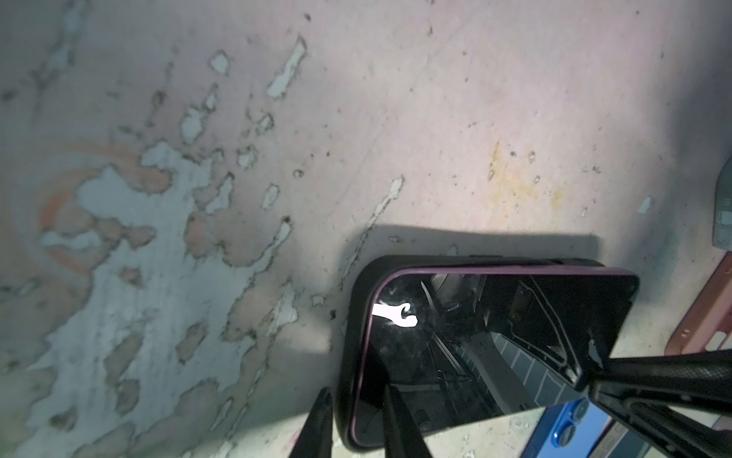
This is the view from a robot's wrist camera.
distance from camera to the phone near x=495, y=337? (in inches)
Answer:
4.0 in.
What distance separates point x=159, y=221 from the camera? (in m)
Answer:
Roughly 0.066 m from the viewpoint.
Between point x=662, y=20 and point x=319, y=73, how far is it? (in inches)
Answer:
Somewhere around 6.6 in.
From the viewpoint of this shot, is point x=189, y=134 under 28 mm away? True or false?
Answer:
False.
